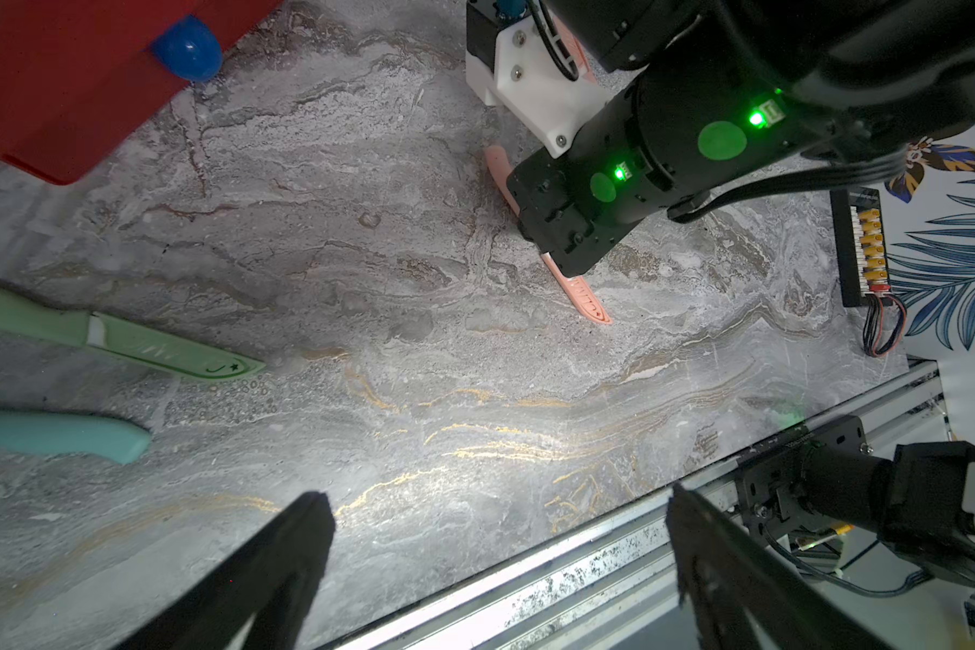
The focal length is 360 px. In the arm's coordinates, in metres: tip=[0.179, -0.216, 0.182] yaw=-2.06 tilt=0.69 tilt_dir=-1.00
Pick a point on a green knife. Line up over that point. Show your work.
Green knife: pixel (132, 342)
Spot straight below the gripper: (411, 414)
Gap right in the image: about -0.154 m
Gap up in the image: about 0.046 m
Image right, in the arm's axes = (cos(yaw), sin(yaw)) = (cos(-2.06), sin(-2.06)) = (-0.470, -0.883)
Image up, in the arm's axes = (-sin(yaw), cos(yaw)) = (0.883, -0.470)
Move = gap right * image right + gap up * image up = -0.154 * (-0.470, -0.883) + 0.046 * (0.883, -0.470) = (0.113, 0.114) m
New position = tip + move = (0.179, -0.216) + (0.113, 0.114) = (0.292, -0.102) m
Distance to move = sqrt(0.113^2 + 0.114^2) = 0.161 m
Lined up before moving (within 0.02 m)? 0.161 >= 0.02, so no
